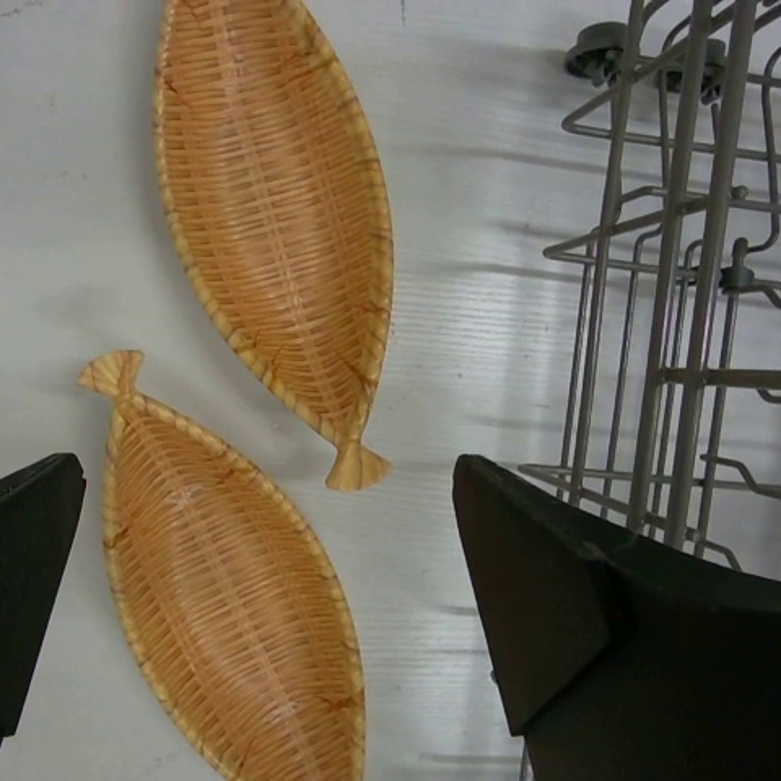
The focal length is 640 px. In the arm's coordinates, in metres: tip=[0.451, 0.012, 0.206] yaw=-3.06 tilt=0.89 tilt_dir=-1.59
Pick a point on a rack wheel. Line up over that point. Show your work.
Rack wheel: pixel (594, 57)
Spot straight below the gripper: (246, 426)
Gap right in the picture: about 0.179 m
Gap up in the picture: about 0.190 m
Picture right, in the arm's axes = (cos(yaw), sin(yaw)) = (cos(-3.06), sin(-3.06)) = (-0.997, -0.082)
Picture up, in the arm's axes = (-sin(yaw), cos(yaw)) = (0.082, -0.997)
Move = gap right * picture right + gap up * picture up = 0.179 * (-0.997, -0.082) + 0.190 * (0.082, -0.997) = (-0.163, -0.204) m
Target = tip + move = (0.451, 0.012) + (-0.163, -0.204) = (0.288, -0.192) m
Distance to move = sqrt((-0.163)^2 + (-0.204)^2) = 0.261 m
Lined up to begin with (within 0.02 m)? 0.261 >= 0.02, so no
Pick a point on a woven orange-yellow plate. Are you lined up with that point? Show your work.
Woven orange-yellow plate: pixel (272, 187)
Spot straight below the gripper: (246, 426)
Gap right in the picture: about 0.014 m
Gap up in the picture: about 0.123 m
Picture right, in the arm's axes = (cos(yaw), sin(yaw)) = (cos(-3.06), sin(-3.06)) = (-0.997, -0.082)
Picture up, in the arm's axes = (-sin(yaw), cos(yaw)) = (0.082, -0.997)
Move = gap right * picture right + gap up * picture up = 0.014 * (-0.997, -0.082) + 0.123 * (0.082, -0.997) = (-0.004, -0.124) m
Target = tip + move = (0.451, 0.012) + (-0.004, -0.124) = (0.447, -0.112) m
Distance to move = sqrt((-0.004)^2 + (-0.124)^2) = 0.124 m
Lined up (within 0.02 m)? 0.124 >= 0.02, so no
